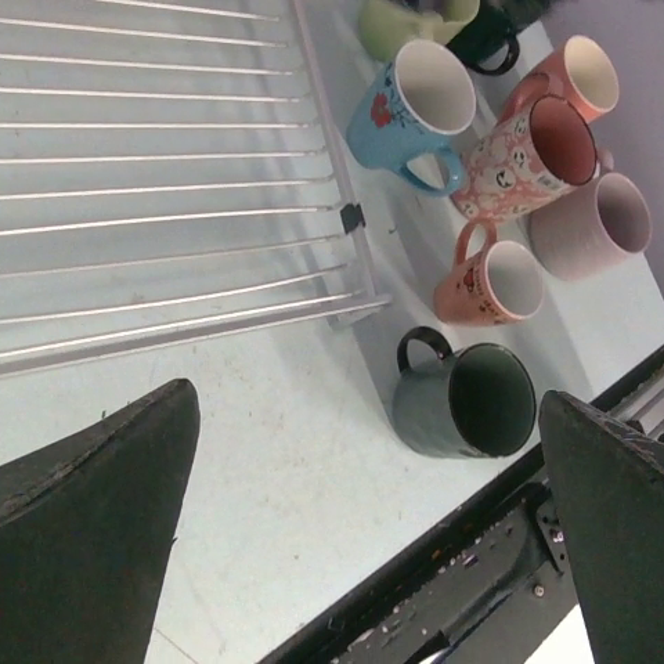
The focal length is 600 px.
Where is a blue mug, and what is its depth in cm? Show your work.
Pixel: (440, 100)
Endpoints: (398, 173), (450, 53)
Apparent span = √((450 - 398)² + (173 - 53)²) = 131 px
Real span ≈ 10.8 cm
Distance from the camera = focal length · real span / apparent span = 600 · 10.8 / 131 = 49.5 cm
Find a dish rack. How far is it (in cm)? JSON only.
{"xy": [94, 187], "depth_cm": 42.5}
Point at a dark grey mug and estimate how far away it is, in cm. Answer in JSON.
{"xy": [484, 428], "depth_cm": 50.5}
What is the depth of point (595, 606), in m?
0.113
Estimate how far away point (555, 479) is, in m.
0.137
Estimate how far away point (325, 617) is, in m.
0.452
